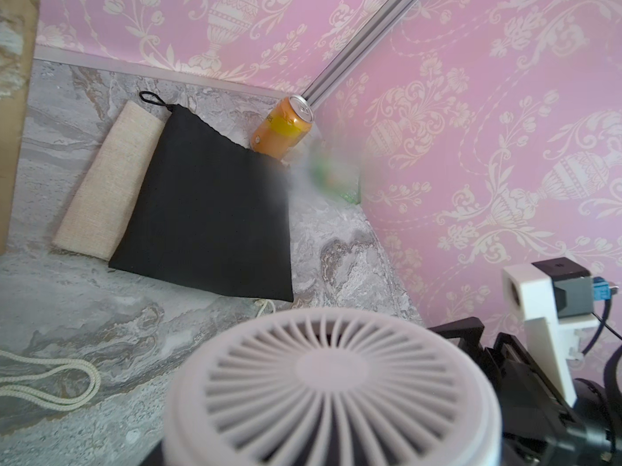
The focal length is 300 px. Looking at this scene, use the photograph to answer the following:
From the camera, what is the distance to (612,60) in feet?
1.521

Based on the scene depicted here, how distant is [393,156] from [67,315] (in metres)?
0.659

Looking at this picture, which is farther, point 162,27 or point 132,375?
point 162,27

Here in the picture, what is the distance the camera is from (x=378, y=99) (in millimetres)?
713

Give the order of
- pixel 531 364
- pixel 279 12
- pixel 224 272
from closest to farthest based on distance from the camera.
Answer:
pixel 531 364 → pixel 224 272 → pixel 279 12

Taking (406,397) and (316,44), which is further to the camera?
(316,44)

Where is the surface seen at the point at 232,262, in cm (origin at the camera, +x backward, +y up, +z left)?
(-39.2, -3.6, 9.9)

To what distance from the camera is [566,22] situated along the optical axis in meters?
0.487

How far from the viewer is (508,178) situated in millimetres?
590

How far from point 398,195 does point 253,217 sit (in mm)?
429

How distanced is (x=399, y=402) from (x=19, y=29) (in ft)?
0.620

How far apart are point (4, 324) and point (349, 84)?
2.412 feet

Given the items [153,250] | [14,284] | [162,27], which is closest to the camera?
[14,284]

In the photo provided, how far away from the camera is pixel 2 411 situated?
0.774 feet

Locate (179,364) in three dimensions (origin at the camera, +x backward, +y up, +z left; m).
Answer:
(-0.323, -0.128, 0.136)

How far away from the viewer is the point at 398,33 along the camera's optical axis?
2.139 feet

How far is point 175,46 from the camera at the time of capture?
478mm

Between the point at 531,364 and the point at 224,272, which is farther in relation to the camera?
the point at 224,272

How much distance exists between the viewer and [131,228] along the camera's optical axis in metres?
0.334

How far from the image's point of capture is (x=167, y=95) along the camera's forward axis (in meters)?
0.466

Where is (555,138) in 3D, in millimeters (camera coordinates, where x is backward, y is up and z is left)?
(-532, 168, -466)

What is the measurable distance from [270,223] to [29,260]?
0.856ft

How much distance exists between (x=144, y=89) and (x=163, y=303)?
11.71 inches
